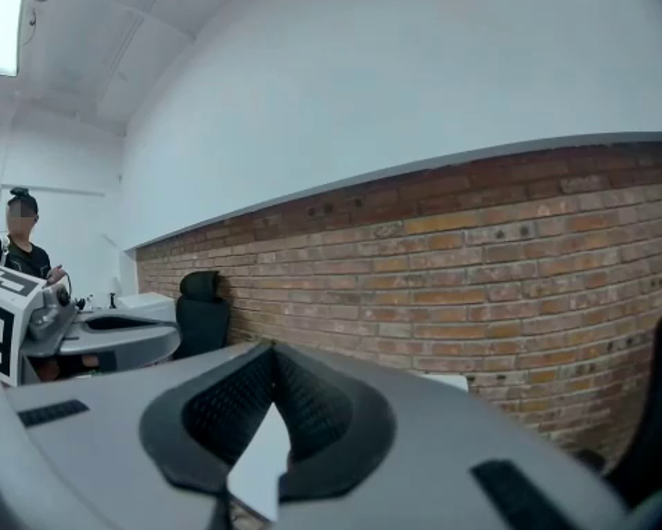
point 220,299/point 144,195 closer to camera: point 220,299
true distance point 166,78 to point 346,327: 2.34 m
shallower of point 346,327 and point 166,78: point 346,327
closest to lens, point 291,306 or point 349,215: point 349,215
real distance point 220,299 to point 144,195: 1.22 m
